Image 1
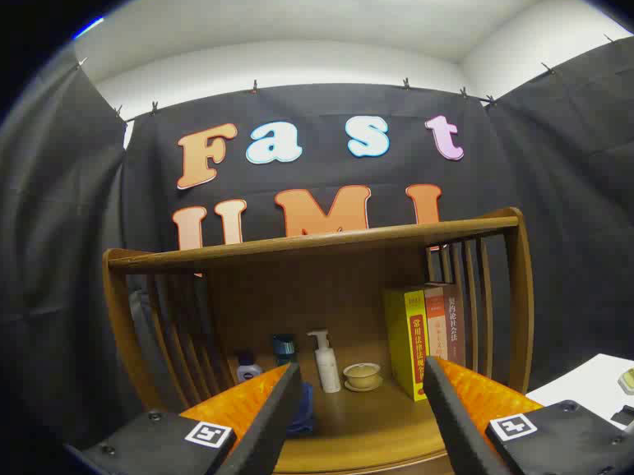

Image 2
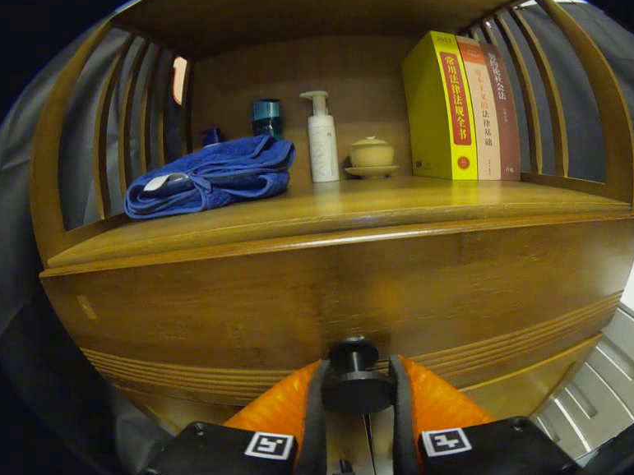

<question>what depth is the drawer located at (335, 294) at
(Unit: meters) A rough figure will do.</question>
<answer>0.13 meters.</answer>
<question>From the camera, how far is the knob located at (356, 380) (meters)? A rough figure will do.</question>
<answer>0.10 meters.</answer>
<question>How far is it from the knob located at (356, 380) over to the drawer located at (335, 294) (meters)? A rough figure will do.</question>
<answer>0.05 meters.</answer>
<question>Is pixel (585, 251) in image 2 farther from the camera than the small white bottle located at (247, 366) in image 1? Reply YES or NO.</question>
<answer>NO.</answer>
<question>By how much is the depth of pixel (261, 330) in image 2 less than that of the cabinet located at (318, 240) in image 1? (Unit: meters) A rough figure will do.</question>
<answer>0.18 meters.</answer>
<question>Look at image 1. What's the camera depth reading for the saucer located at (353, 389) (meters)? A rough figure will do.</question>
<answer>0.53 meters.</answer>
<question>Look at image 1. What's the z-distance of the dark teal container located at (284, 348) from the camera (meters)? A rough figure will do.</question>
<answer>0.56 meters.</answer>
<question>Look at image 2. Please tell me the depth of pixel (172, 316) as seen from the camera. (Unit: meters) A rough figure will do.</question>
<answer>0.14 meters.</answer>
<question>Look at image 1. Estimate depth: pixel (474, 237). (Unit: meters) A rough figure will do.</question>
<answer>0.42 meters.</answer>
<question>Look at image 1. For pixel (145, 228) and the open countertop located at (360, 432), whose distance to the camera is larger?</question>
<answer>Pixel (145, 228).</answer>
